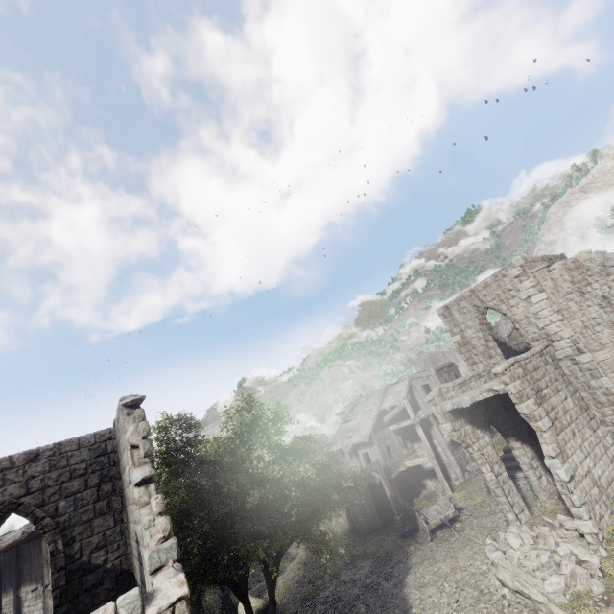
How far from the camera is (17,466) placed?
885cm

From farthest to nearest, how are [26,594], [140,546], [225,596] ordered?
[225,596]
[26,594]
[140,546]

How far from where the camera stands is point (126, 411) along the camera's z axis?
767 cm

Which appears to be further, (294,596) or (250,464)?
(294,596)

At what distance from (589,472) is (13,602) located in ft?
96.8

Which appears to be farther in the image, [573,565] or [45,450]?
[573,565]

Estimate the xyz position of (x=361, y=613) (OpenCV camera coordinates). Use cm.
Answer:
(247, 1395, 1397)

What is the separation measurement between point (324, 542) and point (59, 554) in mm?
9459

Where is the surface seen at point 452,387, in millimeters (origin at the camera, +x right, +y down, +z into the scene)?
(7575, 4175, 16000)

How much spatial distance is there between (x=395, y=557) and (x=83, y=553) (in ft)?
51.8

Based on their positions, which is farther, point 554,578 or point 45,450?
point 554,578

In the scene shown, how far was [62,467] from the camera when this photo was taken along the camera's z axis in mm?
9305

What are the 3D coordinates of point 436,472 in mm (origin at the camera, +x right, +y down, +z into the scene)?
(9372, 12019, 22297)

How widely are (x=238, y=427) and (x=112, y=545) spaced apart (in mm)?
6161

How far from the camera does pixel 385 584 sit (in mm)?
15188

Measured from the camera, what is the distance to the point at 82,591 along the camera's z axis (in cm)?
831

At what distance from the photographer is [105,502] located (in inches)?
370

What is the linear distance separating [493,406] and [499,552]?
21.8 ft

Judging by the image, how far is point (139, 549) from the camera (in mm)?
6832

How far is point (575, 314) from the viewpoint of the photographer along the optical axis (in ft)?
49.5

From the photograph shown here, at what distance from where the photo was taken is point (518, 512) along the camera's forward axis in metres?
13.9

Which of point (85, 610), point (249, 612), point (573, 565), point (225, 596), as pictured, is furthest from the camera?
point (225, 596)

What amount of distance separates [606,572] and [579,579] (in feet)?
2.68
